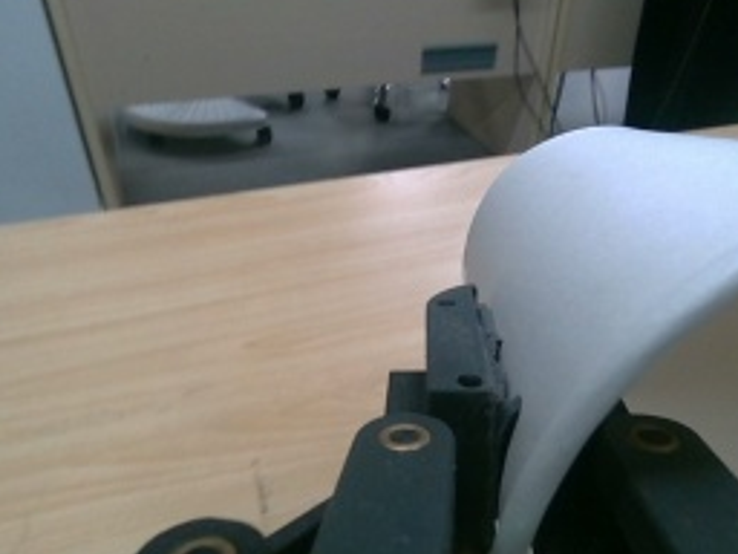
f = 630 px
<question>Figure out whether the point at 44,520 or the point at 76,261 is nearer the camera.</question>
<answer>the point at 44,520</answer>
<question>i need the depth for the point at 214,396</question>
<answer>12.4 in</answer>
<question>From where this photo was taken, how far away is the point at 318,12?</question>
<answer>56.4 in</answer>
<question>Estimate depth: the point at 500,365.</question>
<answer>3.6 in</answer>
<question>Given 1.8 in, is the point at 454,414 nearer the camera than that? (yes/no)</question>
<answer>no</answer>
